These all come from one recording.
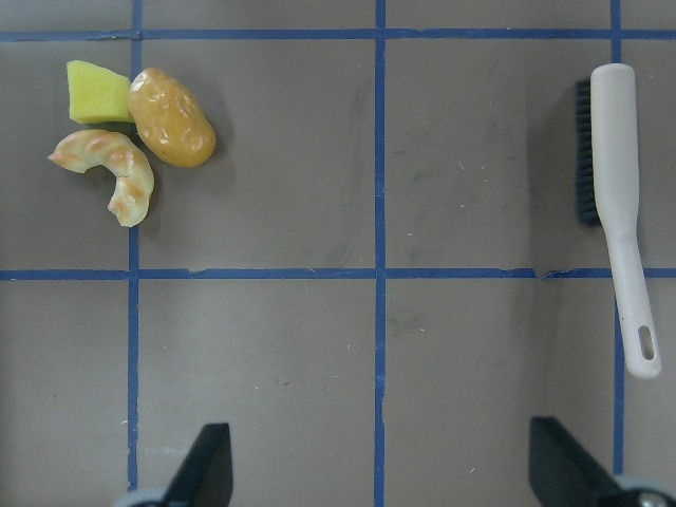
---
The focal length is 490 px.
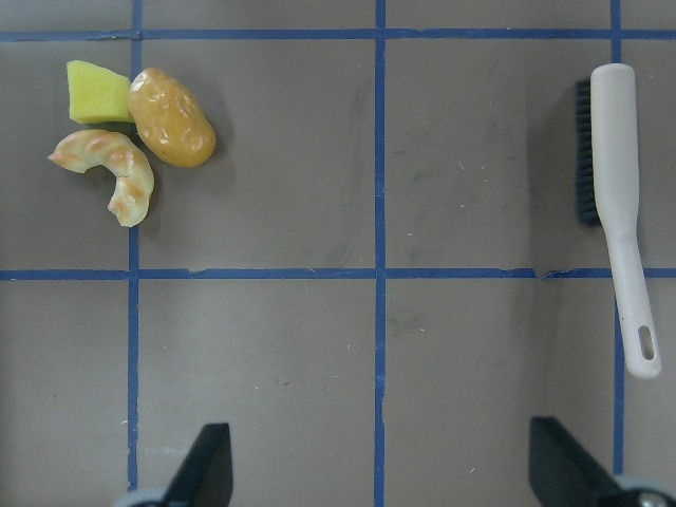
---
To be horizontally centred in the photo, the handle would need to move left.
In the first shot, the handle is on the right.
